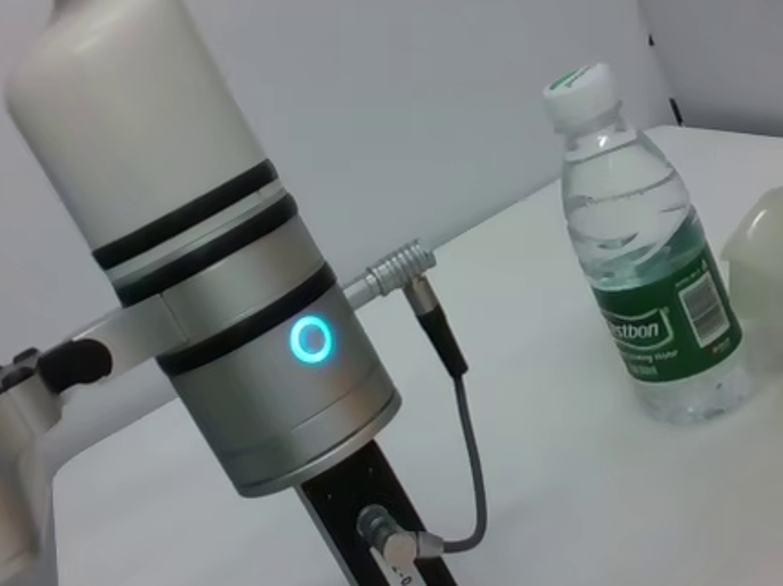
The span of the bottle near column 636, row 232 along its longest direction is 0.180 m.
